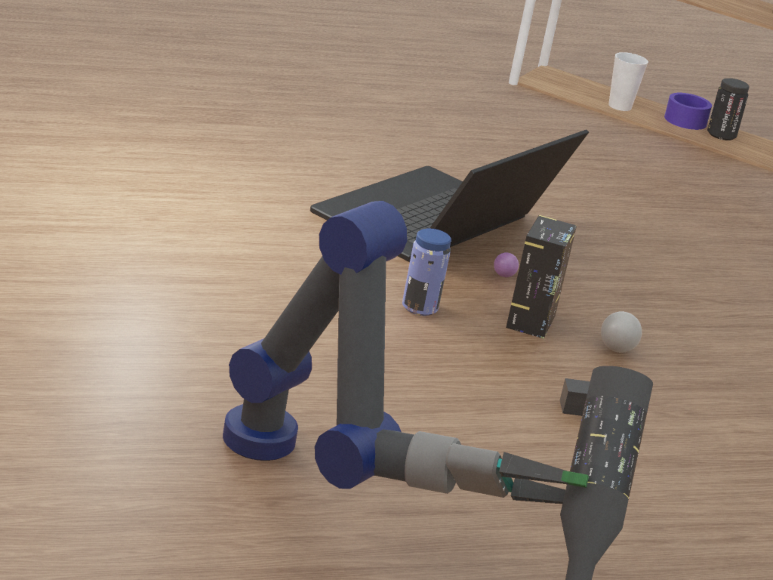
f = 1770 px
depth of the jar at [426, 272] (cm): 284
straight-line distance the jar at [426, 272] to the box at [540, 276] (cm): 18
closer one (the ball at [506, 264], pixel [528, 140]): ball at [506, 264]
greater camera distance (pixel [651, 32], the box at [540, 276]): pixel [651, 32]
